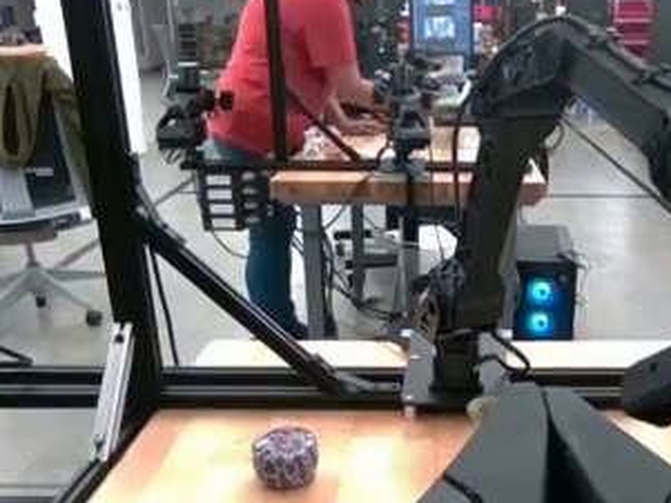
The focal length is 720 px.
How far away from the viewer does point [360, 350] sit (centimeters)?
Looks like 98.3 cm.

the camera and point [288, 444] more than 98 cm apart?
Nope.

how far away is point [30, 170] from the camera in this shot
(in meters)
About 3.179 m from the camera.

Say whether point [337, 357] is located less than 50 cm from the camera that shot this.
Nope.

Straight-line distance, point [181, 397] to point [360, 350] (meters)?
About 0.236 m.

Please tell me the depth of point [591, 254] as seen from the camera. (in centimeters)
That's 376.3 cm.

